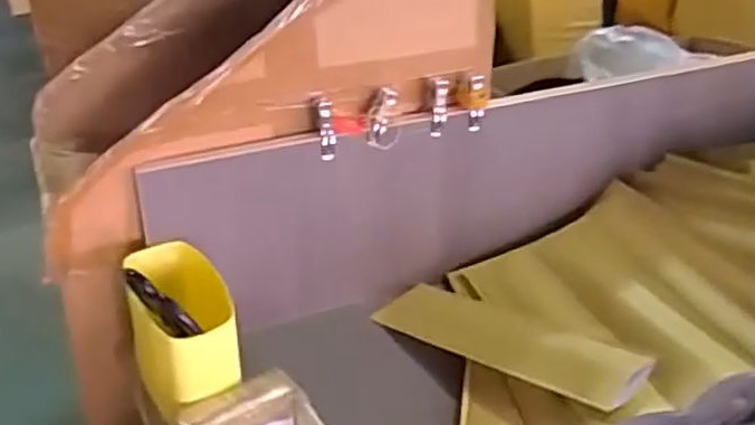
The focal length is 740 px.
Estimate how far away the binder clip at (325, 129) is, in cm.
73.5
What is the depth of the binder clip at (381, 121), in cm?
73.6
